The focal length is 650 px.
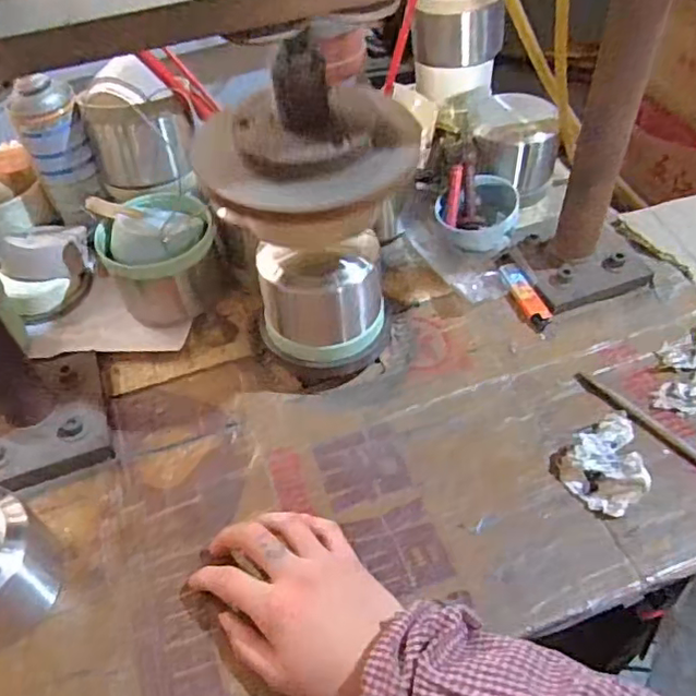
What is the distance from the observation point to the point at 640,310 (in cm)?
61.4

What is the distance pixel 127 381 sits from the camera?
601 mm

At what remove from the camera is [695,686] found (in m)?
0.50

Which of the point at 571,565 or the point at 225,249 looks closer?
the point at 571,565

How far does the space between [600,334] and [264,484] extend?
1.102ft

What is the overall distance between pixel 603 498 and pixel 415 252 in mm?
309

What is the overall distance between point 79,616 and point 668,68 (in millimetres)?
1536

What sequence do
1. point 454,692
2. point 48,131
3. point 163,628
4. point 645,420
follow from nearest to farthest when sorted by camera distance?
point 454,692 < point 163,628 < point 645,420 < point 48,131

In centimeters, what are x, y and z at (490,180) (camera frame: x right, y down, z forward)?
(15.0, -17.7, 68.5)

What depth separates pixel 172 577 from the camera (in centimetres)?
48.4

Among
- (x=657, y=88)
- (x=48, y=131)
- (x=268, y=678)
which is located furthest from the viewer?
(x=657, y=88)

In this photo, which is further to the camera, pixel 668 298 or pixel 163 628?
pixel 668 298

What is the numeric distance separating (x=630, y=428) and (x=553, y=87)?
323 mm

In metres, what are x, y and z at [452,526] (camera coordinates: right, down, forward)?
(0.080, 0.137, 0.497)

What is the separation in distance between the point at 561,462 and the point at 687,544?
0.346ft

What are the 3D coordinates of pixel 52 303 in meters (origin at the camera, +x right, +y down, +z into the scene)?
(-0.291, -0.044, 0.641)

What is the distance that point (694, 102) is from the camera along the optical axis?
4.619 ft

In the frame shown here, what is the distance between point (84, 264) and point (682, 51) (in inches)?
51.69

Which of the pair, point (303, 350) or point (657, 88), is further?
point (657, 88)

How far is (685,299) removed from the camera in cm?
61.8

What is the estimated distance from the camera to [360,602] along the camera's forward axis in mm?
427

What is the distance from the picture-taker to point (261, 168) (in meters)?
0.42

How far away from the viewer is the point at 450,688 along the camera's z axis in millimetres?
355
